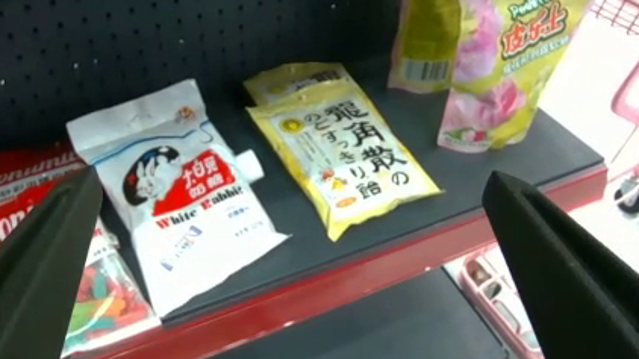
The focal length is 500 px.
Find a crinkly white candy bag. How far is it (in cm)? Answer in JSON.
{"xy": [170, 168], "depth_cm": 46.8}
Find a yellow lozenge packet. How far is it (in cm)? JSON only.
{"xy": [355, 168], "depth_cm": 49.6}
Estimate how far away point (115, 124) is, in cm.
48.9
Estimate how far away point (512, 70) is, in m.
0.491
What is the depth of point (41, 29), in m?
0.482
